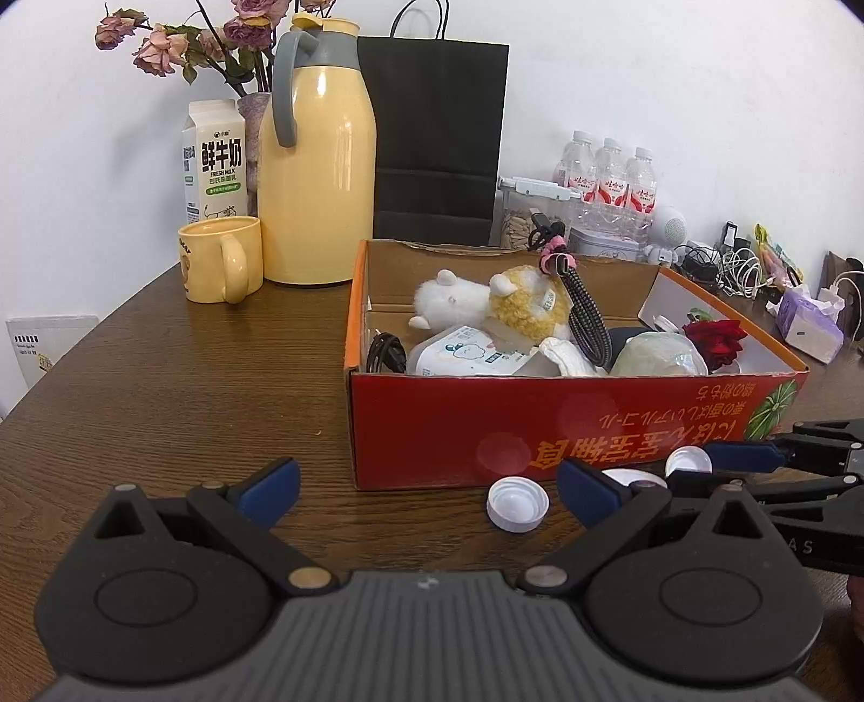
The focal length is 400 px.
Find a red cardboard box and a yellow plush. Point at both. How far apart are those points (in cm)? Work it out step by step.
Red cardboard box: pixel (418, 432), depth ≈ 17.5 cm
Yellow plush: pixel (529, 303), depth ≈ 23.6 cm
Offset across the image ≈ 9.2 cm
Depth offset = 23.6 - 17.5 = 6.1 cm
Total distance = √(offset across the image² + depth offset²) = √(9.2² + 6.1²) = 11.0 cm
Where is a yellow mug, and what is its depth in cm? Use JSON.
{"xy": [220, 252], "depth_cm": 35.3}
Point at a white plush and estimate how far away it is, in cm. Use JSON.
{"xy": [448, 301], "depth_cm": 30.3}
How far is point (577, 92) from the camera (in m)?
0.55
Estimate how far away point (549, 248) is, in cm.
24.2
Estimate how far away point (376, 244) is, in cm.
35.2
